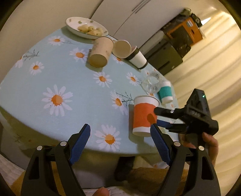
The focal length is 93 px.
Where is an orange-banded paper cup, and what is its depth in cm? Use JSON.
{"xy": [143, 116], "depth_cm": 20.6}
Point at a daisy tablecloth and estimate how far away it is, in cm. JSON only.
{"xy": [63, 78], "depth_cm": 17.3}
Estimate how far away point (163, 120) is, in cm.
34.3
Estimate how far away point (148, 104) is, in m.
0.215
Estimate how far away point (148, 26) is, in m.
1.089
